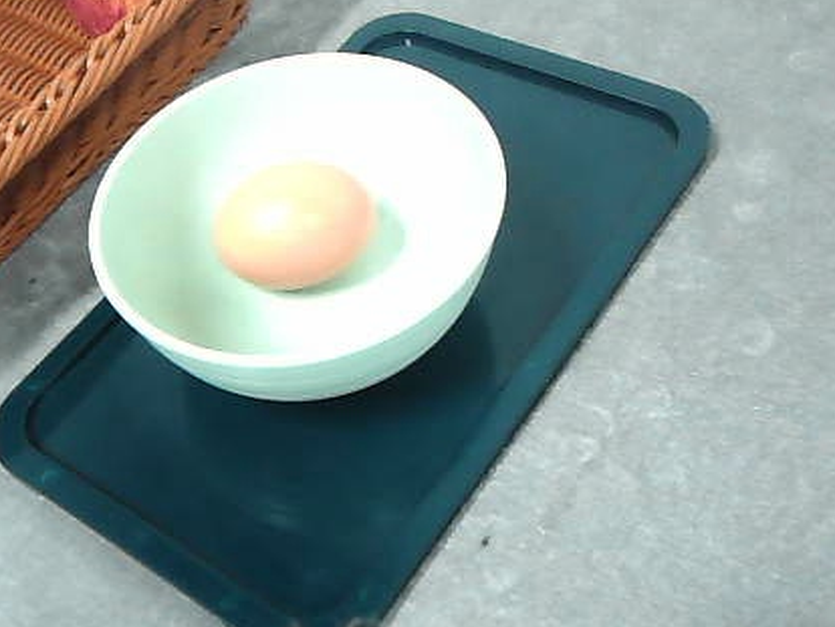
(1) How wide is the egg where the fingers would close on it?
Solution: 5.2 cm
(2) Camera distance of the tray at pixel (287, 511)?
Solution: 30.2 cm
